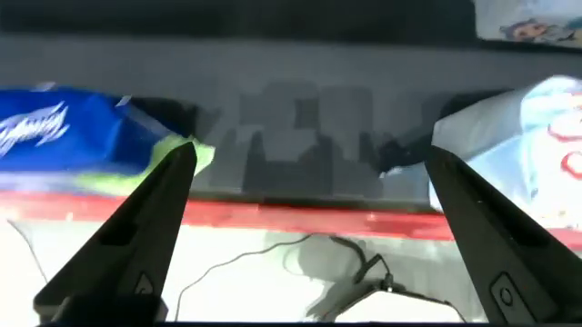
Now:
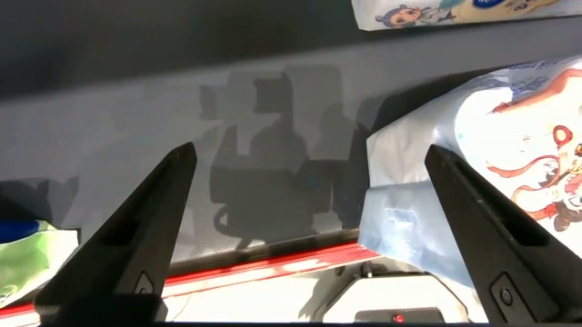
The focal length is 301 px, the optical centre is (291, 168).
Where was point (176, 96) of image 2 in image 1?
[302, 61]
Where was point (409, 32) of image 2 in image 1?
[513, 46]
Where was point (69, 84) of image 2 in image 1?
[221, 36]
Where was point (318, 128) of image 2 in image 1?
[415, 111]
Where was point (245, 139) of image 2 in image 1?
[352, 107]
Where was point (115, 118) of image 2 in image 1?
[251, 69]
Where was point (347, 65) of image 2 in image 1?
[450, 64]
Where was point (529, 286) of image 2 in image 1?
on the gripper
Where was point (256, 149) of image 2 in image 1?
[360, 117]
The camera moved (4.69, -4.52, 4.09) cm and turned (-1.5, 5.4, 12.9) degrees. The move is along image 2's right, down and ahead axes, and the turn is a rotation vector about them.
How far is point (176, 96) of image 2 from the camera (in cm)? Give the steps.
In image 1: (302, 61)
Lens distortion: small
With the camera's turn undone = (302, 61) rotated by (1.5, -5.4, -12.9) degrees = (248, 55)
Shift in x = 248 − 176 = 72 px
Pixels from centre = 248 − 291 = -43 px
Depth = (focal length × move right − pixels from centre × move ahead) ÷ shift = (301 × 4.69 − (-43) × 4.09) ÷ 72 = (1411.69 − (-175.87)) ÷ 72 = 1587.56 ÷ 72 = 22.0 cm
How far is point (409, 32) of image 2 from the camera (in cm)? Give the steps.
In image 1: (513, 46)
Lens distortion: small
With the camera's turn undone = (513, 46) rotated by (1.5, -5.4, -12.9) degrees = (443, 3)
Shift in x = 443 − 409 = 34 px
Pixels from centre = 443 − 291 = 152 px
Depth = (focal length × move right − pixels from centre × move ahead) ÷ shift = (301 × 4.69 − 152 × 4.09) ÷ 34 = (1411.69 − 621.68) ÷ 34 = 790.01 ÷ 34 = 23.2 cm
